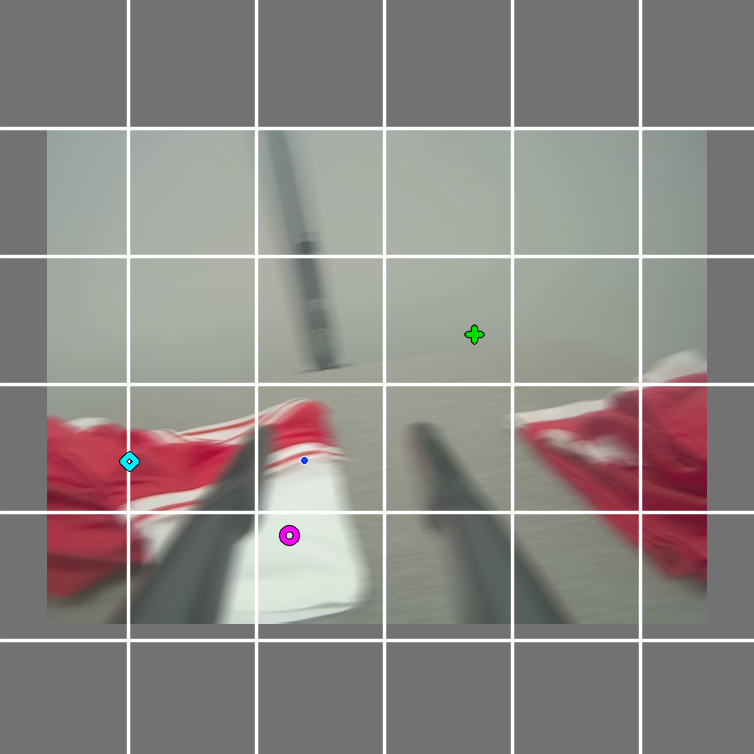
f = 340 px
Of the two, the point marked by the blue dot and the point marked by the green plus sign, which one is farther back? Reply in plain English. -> The point marked by the green plus sign is the farther one.
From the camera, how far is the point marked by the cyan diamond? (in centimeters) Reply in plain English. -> About 19.7cm.
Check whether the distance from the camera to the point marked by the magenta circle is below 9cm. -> No
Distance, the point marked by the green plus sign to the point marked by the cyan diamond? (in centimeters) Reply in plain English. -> Roughly 67.9cm.
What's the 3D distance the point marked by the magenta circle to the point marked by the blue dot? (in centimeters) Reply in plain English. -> They're about 6.2cm apart.
